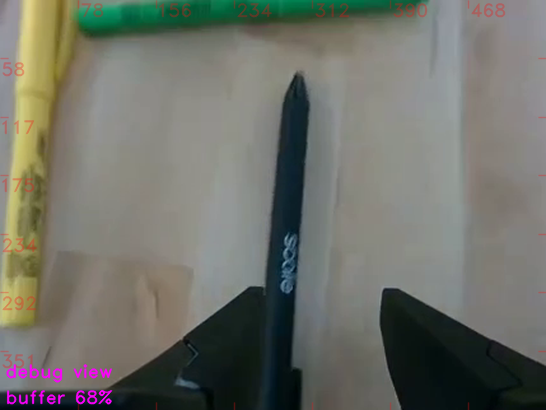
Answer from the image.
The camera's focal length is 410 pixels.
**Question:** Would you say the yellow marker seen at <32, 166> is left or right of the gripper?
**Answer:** left

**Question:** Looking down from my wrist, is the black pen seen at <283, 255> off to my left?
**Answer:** yes

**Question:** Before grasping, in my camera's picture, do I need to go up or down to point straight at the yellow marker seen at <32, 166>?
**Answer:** up

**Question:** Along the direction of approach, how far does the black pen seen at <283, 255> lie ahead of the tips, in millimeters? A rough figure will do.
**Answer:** approx. 24 mm

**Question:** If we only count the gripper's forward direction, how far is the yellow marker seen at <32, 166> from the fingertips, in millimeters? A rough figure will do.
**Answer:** approx. 32 mm

